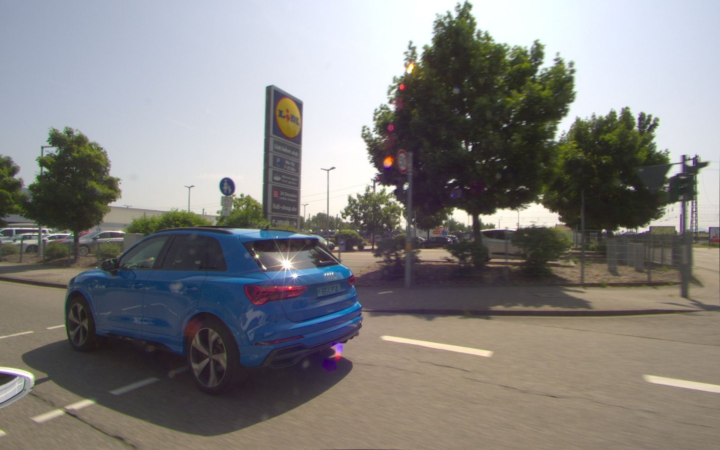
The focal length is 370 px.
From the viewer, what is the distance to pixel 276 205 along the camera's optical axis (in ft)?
52.2

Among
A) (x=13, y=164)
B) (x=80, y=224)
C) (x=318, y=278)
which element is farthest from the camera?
(x=13, y=164)

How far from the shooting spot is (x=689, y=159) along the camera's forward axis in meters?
9.24

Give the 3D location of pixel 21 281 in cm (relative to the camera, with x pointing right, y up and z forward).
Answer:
(-1135, -160, 1233)

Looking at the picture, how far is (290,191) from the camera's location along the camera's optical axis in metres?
16.7

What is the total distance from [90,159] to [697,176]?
2309 cm

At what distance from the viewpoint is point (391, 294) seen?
358 inches

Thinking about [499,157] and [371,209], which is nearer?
[499,157]

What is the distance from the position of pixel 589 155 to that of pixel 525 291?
13.5 m

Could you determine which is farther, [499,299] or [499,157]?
[499,157]

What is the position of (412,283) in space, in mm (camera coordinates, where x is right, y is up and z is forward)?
(1463, -1391, 10362)

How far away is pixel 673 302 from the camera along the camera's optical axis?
842 cm

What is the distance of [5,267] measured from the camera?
1589 centimetres

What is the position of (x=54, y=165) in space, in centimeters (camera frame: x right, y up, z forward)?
(-1389, 290, 1670)

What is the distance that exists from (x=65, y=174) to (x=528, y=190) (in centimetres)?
2113

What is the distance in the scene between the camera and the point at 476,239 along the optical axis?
12.4m

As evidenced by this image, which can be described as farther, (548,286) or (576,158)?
(576,158)

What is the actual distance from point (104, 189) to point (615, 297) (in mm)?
21194

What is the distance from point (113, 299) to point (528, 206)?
1197 cm

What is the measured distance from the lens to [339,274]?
3478 mm

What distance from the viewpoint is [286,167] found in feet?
53.9

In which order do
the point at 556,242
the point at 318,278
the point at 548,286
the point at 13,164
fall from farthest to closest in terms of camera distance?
the point at 13,164
the point at 556,242
the point at 548,286
the point at 318,278

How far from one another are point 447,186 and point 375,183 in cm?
334
